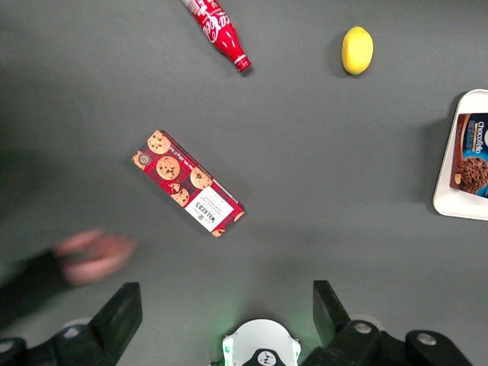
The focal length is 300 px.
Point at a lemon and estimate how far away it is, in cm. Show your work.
Location: (357, 50)
Edge pixels: (357, 26), (357, 74)
Apparent size = 74 - 26 = 48 px
Actual size ≈ 8.1 cm
Distance = focal length × actual size / apparent size = 300 × 8.1 / 48 = 50.6 cm
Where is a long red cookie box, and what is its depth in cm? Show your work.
Location: (187, 183)
Edge pixels: (145, 144), (232, 222)
Apparent size = √((232 - 145)² + (222 - 144)²) = 117 px
Actual size ≈ 23.0 cm
Distance = focal length × actual size / apparent size = 300 × 23.0 / 117 = 59.0 cm
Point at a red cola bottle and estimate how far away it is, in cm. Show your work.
Location: (220, 30)
Edge pixels: (209, 38), (232, 22)
Apparent size = √((232 - 209)² + (38 - 22)²) = 28 px
Actual size ≈ 4.9 cm
Distance = focal length × actual size / apparent size = 300 × 4.9 / 28 = 52.5 cm
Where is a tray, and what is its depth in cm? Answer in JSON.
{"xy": [449, 200], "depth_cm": 61.8}
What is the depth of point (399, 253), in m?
0.655
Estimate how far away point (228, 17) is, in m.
0.544
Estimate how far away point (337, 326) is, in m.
0.112
